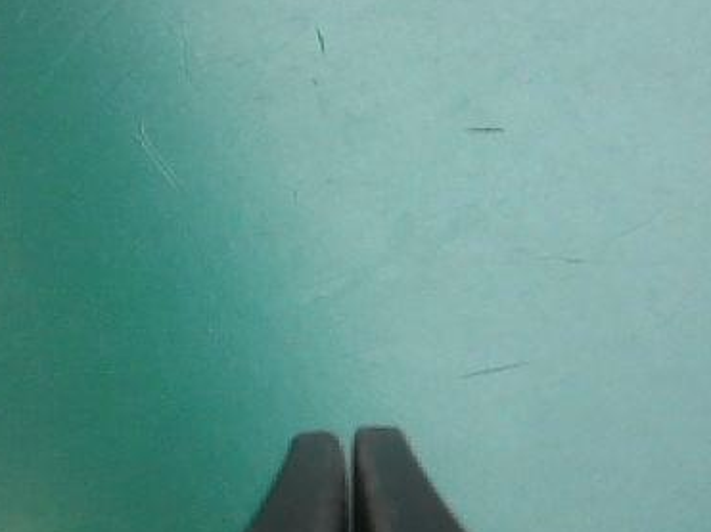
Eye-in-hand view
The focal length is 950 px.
Can you tell how far pixel (62, 291) is from the camera? Answer: ~23.6 centimeters.
distance from camera to pixel (322, 217)? Answer: ~24.1 centimeters.
How far away from the viewer does pixel (472, 335) sit? Answer: ~23.1 centimeters.
